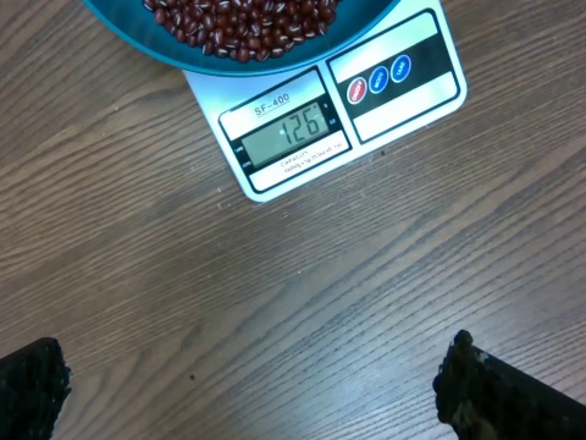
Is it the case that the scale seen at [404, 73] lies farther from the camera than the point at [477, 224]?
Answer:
No
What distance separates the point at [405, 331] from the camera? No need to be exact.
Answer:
Roughly 297 millimeters
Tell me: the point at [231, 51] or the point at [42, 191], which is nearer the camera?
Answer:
The point at [231, 51]
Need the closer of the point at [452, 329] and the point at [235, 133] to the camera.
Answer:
The point at [235, 133]
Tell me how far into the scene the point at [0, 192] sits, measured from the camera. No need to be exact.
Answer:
Roughly 264 millimeters
